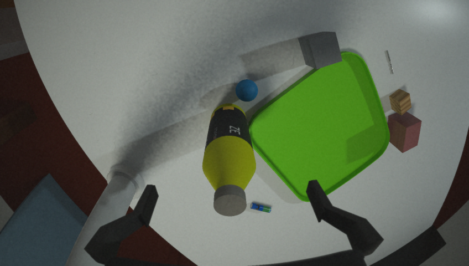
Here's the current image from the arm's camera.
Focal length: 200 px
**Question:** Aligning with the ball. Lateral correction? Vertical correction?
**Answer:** Right 2.5 centimetres, up 1.5 centimetres.

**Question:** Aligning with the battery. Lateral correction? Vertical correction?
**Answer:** Right 6.8 centimetres, down 25.8 centimetres.

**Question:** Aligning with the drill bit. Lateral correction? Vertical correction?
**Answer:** Right 31.3 centimetres, up 8.5 centimetres.

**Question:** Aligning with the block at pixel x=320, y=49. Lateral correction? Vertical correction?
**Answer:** Right 12.9 centimetres, up 8.3 centimetres.

